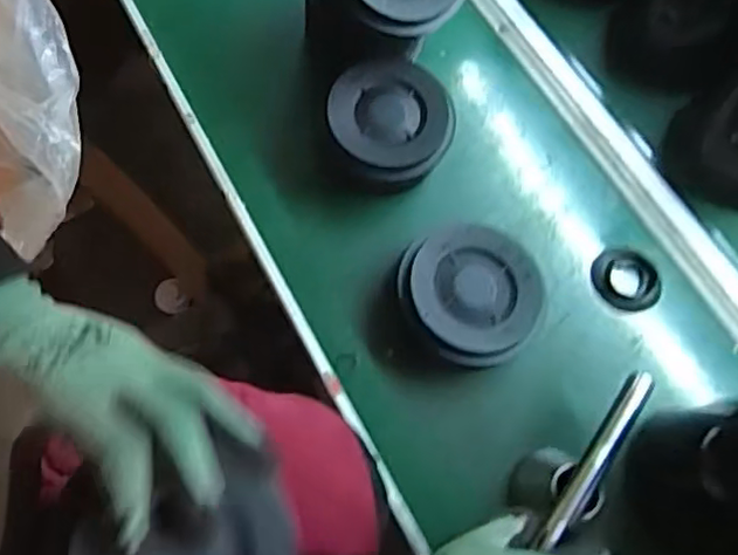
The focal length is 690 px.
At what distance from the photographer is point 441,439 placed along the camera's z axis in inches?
24.64

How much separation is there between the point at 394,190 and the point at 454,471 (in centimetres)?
25.9

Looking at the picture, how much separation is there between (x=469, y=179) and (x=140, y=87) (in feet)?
3.627

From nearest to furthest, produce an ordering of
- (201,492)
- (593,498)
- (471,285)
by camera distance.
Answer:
(201,492) → (593,498) → (471,285)

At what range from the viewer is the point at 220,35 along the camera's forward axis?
761 mm

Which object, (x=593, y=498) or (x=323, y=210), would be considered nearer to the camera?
(x=593, y=498)

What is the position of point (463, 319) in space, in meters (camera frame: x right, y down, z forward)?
(0.077, 0.032, 0.615)

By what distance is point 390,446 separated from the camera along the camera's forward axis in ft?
2.016

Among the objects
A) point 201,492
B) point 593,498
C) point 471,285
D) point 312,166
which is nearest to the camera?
point 201,492

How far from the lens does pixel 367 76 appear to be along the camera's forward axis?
657 millimetres

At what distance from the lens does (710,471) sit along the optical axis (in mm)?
556

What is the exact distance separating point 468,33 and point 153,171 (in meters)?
1.030

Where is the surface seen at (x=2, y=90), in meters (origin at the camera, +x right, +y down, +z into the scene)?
(-0.362, -0.184, 0.623)

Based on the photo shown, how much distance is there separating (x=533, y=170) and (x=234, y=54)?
0.344m

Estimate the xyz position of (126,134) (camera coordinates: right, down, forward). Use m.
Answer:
(-0.575, -0.341, 1.550)

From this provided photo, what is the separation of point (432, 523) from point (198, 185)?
3.728ft

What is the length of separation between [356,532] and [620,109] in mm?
488

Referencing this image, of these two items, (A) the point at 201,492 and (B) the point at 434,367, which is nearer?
(A) the point at 201,492

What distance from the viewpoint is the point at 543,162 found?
71.6 centimetres

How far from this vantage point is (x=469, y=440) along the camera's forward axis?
2.059 ft

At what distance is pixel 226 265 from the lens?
5.127 feet

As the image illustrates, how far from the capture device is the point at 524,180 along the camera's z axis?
0.707m

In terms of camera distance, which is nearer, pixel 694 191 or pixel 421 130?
pixel 421 130
